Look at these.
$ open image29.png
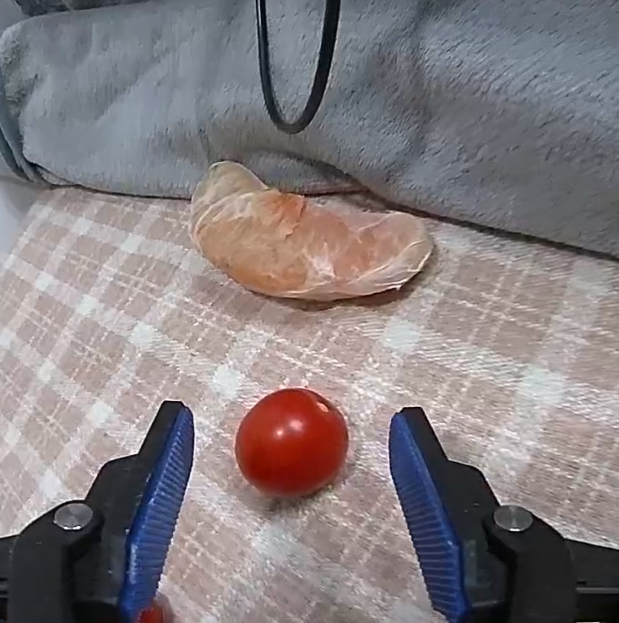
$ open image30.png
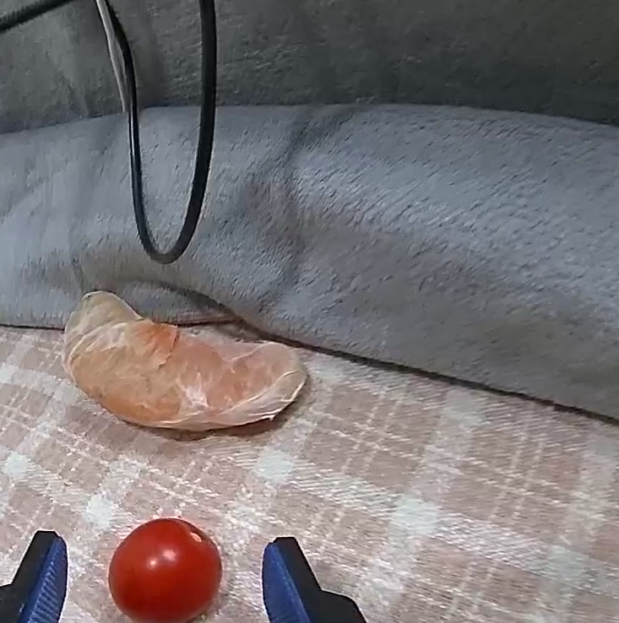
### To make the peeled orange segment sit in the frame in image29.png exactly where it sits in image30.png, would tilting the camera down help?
no

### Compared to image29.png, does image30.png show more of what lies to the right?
yes

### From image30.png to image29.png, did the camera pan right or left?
left

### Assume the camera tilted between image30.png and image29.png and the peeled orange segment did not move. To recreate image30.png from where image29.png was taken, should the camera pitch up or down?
up

